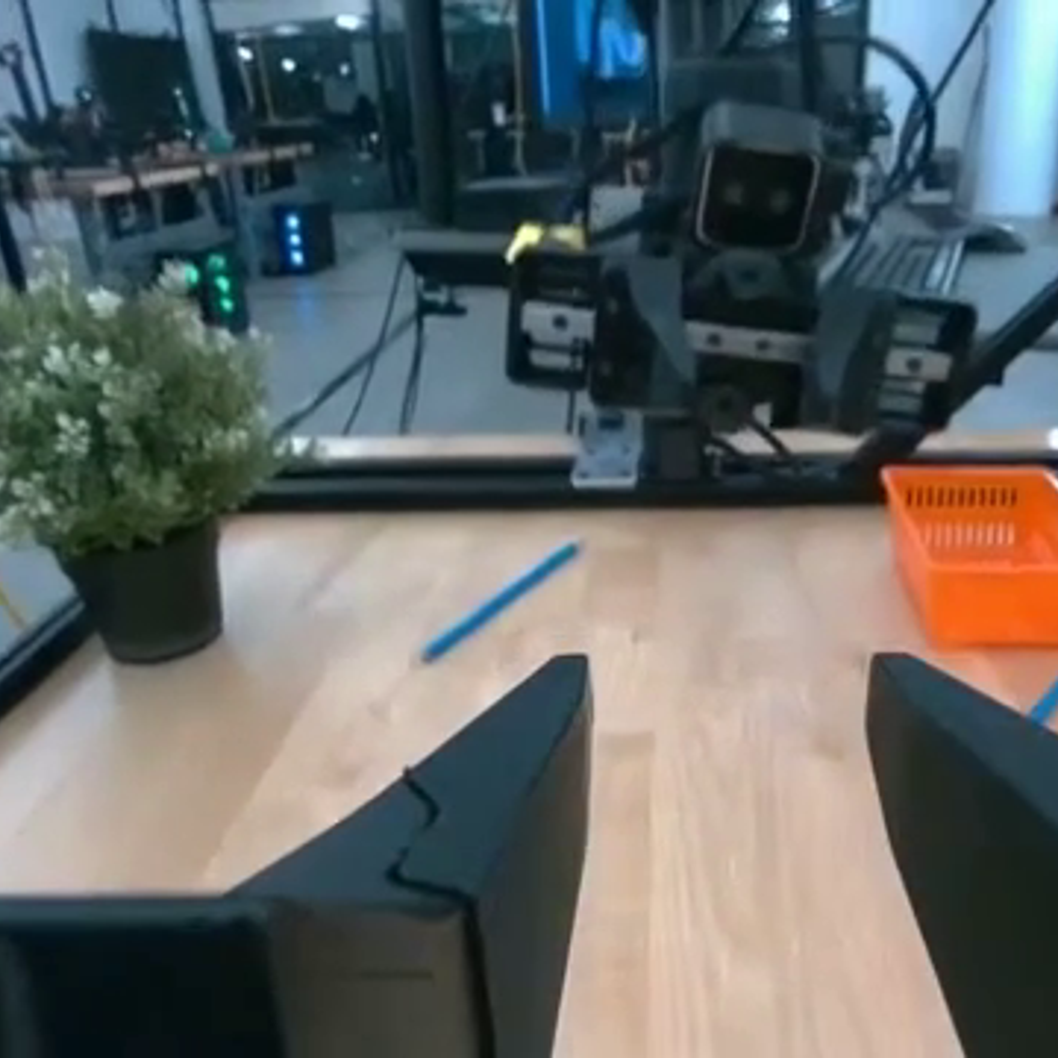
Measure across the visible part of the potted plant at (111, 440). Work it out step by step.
Real size ≈ 13.7 cm
Edge pixels: (29, 543), (205, 326)
Size in the image = √((205 - 29)² + (543 - 326)²) = 279 px
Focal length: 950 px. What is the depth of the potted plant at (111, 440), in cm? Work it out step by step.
Distance from the camera = focal length · real size / size in the image = 950 · 13.7 / 279 = 46.6 cm
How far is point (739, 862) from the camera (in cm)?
39.8
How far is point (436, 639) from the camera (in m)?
0.566
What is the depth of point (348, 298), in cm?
507.4
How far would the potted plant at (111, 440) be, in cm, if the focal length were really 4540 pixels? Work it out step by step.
Distance from the camera = focal length · real size / size in the image = 4540 · 13.7 / 279 = 222.9 cm
